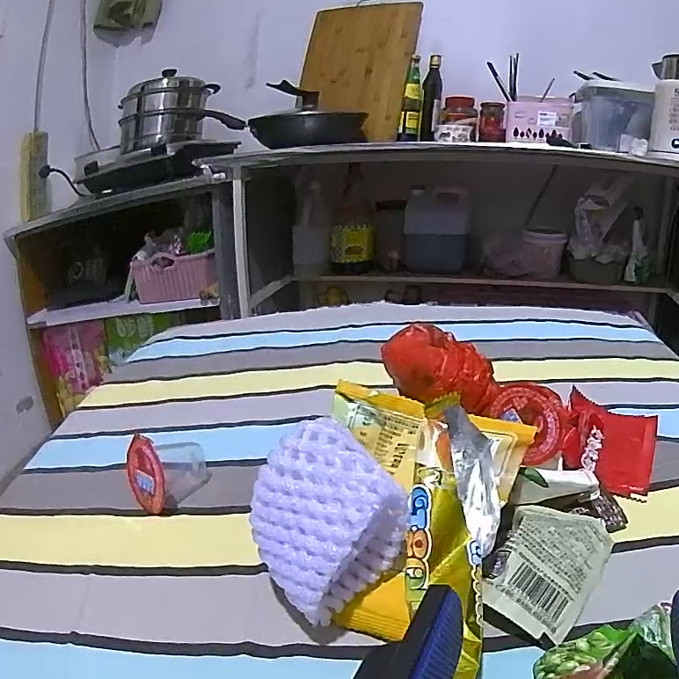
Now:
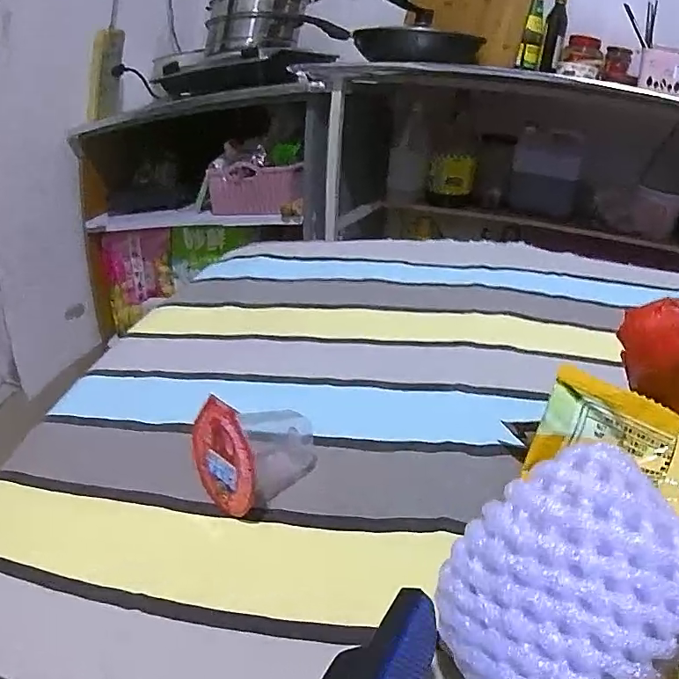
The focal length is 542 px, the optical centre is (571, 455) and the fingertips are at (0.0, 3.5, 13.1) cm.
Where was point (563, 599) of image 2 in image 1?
[300, 513]
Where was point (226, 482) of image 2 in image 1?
[148, 490]
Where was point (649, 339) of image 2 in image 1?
[395, 353]
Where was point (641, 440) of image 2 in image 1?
[398, 424]
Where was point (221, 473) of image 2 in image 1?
[145, 485]
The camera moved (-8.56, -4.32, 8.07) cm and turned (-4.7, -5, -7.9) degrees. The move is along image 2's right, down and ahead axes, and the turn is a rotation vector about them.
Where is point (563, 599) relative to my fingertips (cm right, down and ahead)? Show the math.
Same point in image 1: (300, 513)
Lens distortion: too large to triangulate
Depth by eye ≈ 11.8 cm
Right of the camera = (x - centre x) × depth / focal length = (563 - 571) × 11.8 / 542 = -0.2 cm
Down from the camera = (y - centre y) × depth / focal length = (599 - 455) × 11.8 / 542 = 3.1 cm
Offset = (right, down, depth) - fingertips = (-0.2, 3.1, 11.8) - (0.0, 3.5, 13.1) = (-0.2, -0.4, -1.3) cm
Would the fingertips close on that exact spot? yes
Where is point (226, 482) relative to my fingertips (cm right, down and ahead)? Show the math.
Same point in image 1: (148, 490)
Lens distortion: too large to triangulate
Depth by eye ≈ 17.9 cm
Right of the camera ≈ -13.4 cm
Down from the camera ≈ 1.0 cm
Offset = (right, down, depth) - fingertips = (-13.4, 1.0, 17.9) - (0.0, 3.5, 13.1) = (-13.4, -2.5, 4.8) cm
Would the fingertips close on that exact spot? no
